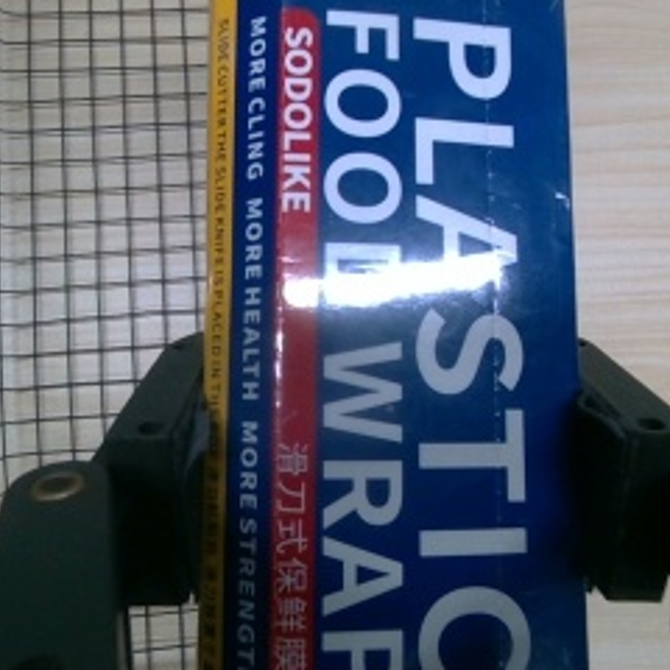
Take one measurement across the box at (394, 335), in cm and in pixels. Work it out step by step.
True span ≈ 5.1 cm
Endpoints: (207, 335), (576, 335)
Span in pixels = 576 - 207 = 369 px
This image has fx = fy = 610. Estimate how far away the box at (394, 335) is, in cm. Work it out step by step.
Depth = focal length × true span / span in pixels = 610 × 5.1 / 369 = 8.4 cm
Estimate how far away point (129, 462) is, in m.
0.070
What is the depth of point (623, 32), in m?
0.267
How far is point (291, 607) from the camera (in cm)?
7.4
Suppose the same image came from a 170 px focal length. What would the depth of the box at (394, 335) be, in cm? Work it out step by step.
Depth = focal length × true span / span in pixels = 170 × 5.1 / 369 = 2.3 cm
